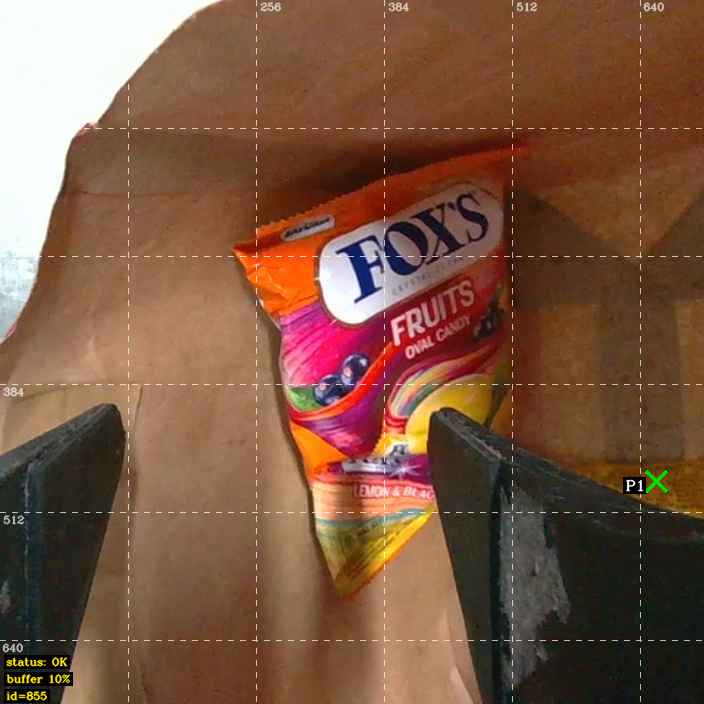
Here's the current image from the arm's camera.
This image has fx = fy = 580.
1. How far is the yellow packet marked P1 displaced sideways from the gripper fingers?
6.8 in right
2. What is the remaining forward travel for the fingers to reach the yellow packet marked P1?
1.6 in
